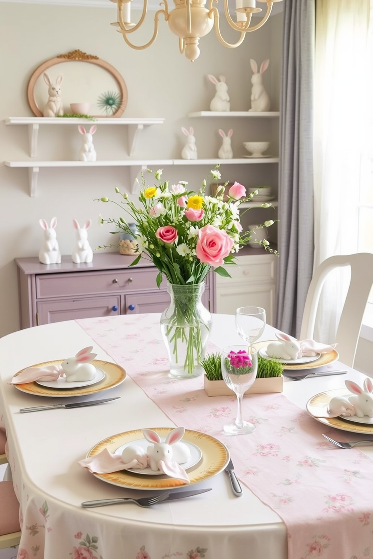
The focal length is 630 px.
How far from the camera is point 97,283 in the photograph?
3.56 meters

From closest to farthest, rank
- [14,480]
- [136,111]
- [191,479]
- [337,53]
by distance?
[191,479] → [14,480] → [337,53] → [136,111]

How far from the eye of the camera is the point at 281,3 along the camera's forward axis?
3.91 m

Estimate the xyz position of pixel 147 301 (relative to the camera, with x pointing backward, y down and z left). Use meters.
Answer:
(-3.68, 0.13, 0.23)

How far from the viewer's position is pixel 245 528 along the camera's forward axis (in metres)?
1.03

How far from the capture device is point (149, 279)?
144 inches

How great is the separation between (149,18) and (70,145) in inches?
37.3

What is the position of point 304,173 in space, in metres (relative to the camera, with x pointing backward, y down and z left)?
(-3.64, -0.62, -0.68)

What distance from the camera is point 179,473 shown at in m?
1.17

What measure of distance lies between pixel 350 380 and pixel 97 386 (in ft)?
2.18

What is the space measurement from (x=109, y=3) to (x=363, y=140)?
1.77 m

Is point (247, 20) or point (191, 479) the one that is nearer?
point (191, 479)

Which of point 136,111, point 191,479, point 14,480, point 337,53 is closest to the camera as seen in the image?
point 191,479

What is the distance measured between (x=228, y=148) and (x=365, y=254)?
2060mm

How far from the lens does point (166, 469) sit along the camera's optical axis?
3.81 ft

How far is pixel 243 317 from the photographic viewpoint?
1.64 meters

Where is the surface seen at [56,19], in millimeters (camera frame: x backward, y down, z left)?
(-3762, -1560, 779)

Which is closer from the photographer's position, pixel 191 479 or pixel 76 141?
pixel 191 479

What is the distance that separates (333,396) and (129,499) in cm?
65

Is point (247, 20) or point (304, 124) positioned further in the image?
point (304, 124)

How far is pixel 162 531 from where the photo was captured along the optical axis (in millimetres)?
1040

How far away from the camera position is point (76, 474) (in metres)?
1.23

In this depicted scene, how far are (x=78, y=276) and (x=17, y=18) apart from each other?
1.58 m
